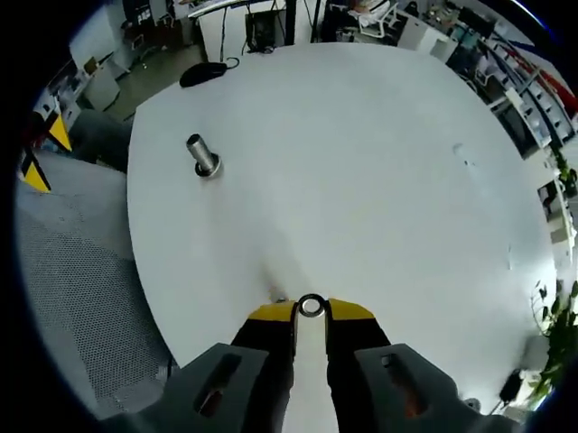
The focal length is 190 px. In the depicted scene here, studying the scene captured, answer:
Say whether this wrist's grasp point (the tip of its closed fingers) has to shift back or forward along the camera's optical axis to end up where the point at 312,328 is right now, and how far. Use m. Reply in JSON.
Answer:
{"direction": "forward", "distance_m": 0.053}

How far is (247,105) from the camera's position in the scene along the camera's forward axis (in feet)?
0.879

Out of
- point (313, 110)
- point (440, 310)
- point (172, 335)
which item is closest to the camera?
point (172, 335)

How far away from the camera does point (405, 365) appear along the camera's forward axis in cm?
4.1

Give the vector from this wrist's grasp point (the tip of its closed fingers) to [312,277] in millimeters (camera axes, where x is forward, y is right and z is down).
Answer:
(70, 0, 10)

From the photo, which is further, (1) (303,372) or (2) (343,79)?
(2) (343,79)

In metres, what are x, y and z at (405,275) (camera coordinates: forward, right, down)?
(0.203, 0.126, 0.072)

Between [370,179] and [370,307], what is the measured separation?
0.522ft

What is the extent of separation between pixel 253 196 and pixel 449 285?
29.5cm

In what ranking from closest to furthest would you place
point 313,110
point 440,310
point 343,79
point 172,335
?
point 172,335 < point 440,310 < point 313,110 < point 343,79

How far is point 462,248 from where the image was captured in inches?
8.60

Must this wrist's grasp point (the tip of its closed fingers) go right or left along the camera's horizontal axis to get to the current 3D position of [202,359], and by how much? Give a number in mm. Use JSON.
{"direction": "left", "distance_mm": 45}

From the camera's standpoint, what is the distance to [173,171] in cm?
22.6

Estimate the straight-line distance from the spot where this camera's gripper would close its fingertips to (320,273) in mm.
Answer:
72

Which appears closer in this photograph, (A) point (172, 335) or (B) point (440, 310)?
(A) point (172, 335)

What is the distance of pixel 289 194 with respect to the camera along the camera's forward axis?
0.224 m

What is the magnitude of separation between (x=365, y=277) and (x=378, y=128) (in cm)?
22.9

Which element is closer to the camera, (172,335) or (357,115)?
(172,335)

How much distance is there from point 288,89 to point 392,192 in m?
0.247

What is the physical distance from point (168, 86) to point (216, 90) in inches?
6.99

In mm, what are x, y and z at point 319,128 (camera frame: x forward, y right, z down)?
(259, 25, -129)

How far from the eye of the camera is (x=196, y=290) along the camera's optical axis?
183 mm

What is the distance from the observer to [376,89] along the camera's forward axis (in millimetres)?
307

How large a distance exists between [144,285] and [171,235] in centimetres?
8.2

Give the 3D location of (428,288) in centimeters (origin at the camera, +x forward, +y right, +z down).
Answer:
(19.9, 16.6, 9.4)

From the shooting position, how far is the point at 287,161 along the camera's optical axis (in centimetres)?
23.8

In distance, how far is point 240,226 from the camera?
20.9 centimetres
